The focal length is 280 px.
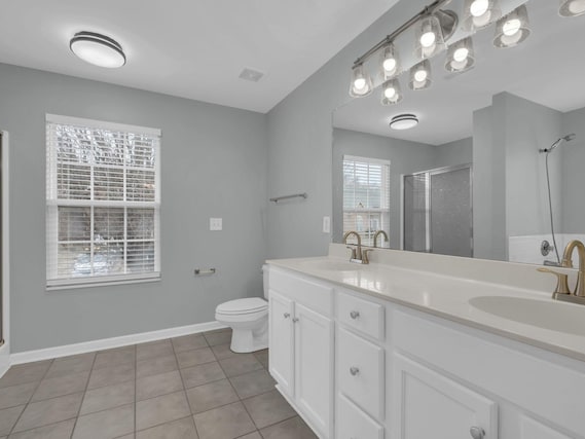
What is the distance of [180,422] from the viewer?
1629 mm

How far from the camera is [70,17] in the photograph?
1769 mm

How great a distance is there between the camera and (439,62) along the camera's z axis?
149cm

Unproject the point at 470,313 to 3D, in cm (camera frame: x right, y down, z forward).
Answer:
(52, 28, 83)

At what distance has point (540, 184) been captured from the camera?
3.82 ft

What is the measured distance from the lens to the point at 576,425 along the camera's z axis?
59 cm

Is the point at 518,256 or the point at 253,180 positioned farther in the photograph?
the point at 253,180

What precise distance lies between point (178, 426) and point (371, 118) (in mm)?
2248

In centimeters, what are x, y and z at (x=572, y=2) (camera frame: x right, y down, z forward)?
(101, -79, 103)

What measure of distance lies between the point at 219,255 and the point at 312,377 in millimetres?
1903

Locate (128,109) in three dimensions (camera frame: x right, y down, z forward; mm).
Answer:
(-1601, -1067, 2675)

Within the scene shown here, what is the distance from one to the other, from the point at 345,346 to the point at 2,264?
273 cm

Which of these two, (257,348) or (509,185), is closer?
(509,185)

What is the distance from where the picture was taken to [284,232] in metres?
2.96

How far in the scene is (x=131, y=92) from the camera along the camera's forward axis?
2693 millimetres

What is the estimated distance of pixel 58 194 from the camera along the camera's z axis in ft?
7.96

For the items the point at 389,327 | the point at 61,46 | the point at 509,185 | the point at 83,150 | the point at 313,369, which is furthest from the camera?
the point at 83,150

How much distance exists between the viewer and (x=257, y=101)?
3.03 m

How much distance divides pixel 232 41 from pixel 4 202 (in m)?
2.22

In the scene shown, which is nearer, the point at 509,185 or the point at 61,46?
the point at 509,185

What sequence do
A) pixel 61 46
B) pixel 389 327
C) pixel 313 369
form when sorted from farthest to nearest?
1. pixel 61 46
2. pixel 313 369
3. pixel 389 327

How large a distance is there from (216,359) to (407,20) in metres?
2.80

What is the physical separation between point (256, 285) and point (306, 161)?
161 centimetres
